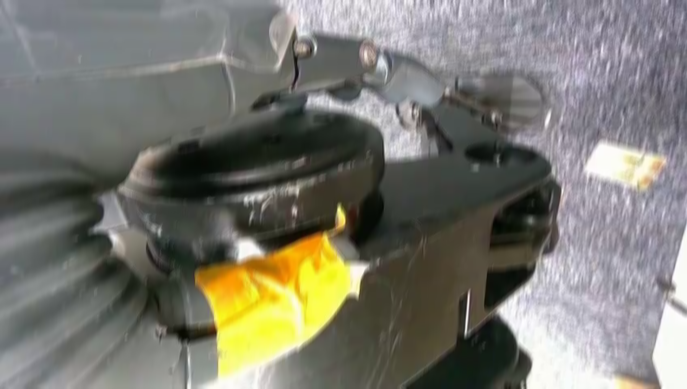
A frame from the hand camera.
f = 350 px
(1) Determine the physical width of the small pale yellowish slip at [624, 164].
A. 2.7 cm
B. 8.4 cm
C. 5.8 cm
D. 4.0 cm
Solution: C. 5.8 cm
